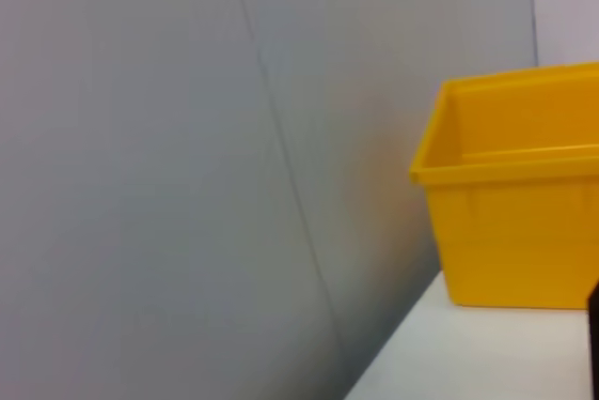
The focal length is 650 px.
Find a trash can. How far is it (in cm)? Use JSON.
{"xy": [514, 206], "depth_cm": 39.9}
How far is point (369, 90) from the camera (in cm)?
46.2
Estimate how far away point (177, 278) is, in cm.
34.6
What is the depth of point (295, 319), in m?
0.429
